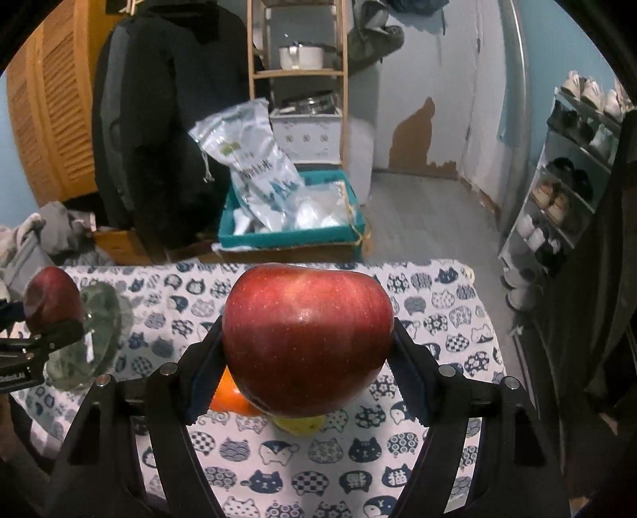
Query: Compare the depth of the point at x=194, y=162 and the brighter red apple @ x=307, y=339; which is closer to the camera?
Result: the brighter red apple @ x=307, y=339
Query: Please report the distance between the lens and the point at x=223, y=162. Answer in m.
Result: about 0.520 metres
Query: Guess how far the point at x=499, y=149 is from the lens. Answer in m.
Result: about 1.103 metres
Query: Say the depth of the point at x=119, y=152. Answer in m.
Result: about 0.489 metres
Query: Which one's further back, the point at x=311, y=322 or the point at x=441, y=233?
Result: the point at x=441, y=233
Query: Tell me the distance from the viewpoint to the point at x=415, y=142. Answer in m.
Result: about 1.420 metres
